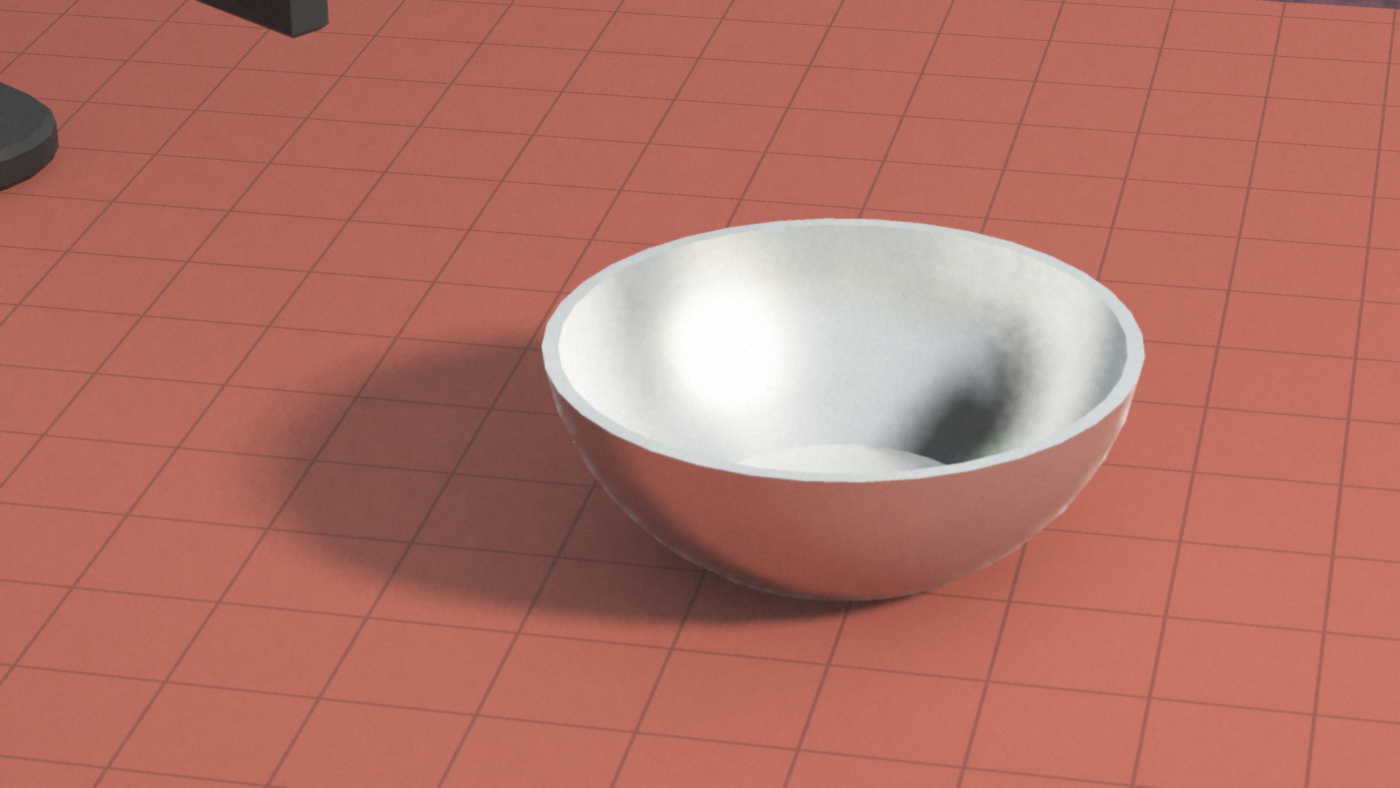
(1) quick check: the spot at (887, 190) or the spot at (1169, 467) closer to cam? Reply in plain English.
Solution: I'd say the spot at (1169, 467).
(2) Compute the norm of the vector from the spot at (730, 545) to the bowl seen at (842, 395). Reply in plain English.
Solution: It's about 8.3 centimetres.
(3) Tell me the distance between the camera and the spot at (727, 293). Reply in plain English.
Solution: It's about 67.6 centimetres away.
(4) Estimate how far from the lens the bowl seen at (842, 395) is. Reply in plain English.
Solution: Roughly 67.8 centimetres.
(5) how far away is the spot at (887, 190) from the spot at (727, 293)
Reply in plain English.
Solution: It's about 12.6 centimetres.
